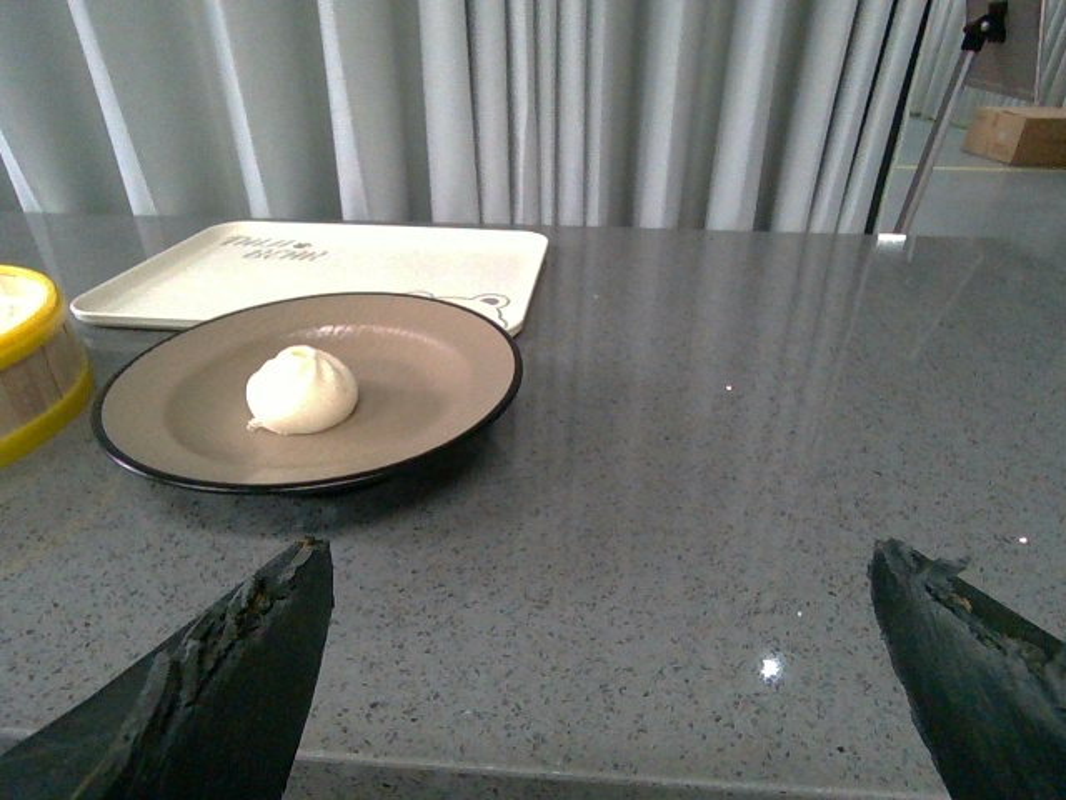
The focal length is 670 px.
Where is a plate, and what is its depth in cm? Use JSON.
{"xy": [438, 370], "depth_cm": 41.6}
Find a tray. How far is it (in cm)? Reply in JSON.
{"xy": [230, 267], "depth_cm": 65.5}
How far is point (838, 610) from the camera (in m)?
0.282
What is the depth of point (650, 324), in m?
0.548
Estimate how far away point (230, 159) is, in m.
0.821
